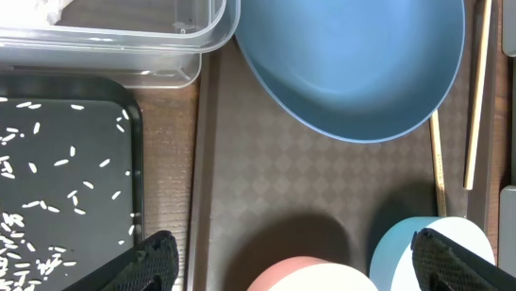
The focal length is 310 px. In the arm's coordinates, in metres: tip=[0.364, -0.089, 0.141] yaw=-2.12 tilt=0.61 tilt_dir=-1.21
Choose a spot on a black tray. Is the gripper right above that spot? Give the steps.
Black tray: at (88, 232)
Going straight down, the gripper lands at: (214, 184)
Offset right in the picture ~ -0.081 m
Offset up in the picture ~ -0.028 m
Picture right, in the arm's axes = (cos(yaw), sin(yaw)) = (cos(-2.12), sin(-2.12)) = (-0.522, -0.853)
Picture up, in the arm's axes = (-sin(yaw), cos(yaw)) = (0.853, -0.522)
Move = offset right * picture right + offset up * picture up = -0.081 * (-0.522, -0.853) + (-0.028) * (0.853, -0.522) = (0.018, 0.084) m
Target = tip + move = (0.364, -0.089) + (0.018, 0.084) = (0.382, -0.005) m
Distance to move = sqrt(0.018**2 + 0.084**2) = 0.086 m
Lined up (within 0.02 m)? 0.086 >= 0.02, so no
